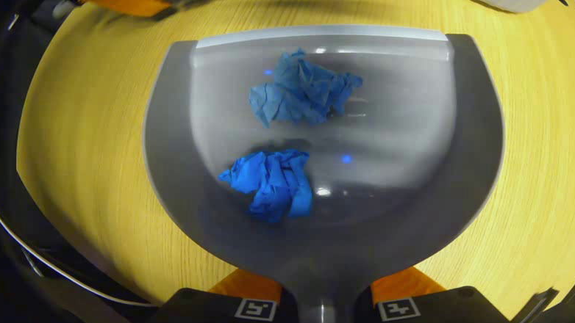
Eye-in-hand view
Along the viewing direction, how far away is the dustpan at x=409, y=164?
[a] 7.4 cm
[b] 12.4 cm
[b] 12.4 cm
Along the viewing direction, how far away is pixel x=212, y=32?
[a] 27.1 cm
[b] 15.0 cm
[b] 15.0 cm
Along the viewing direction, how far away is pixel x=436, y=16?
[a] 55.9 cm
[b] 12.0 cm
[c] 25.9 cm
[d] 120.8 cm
[b] 12.0 cm
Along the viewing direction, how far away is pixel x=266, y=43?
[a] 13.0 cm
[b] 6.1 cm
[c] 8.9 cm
[a] 13.0 cm
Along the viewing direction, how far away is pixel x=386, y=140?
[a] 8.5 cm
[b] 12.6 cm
[b] 12.6 cm
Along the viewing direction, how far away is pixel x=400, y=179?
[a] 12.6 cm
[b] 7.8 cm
[a] 12.6 cm
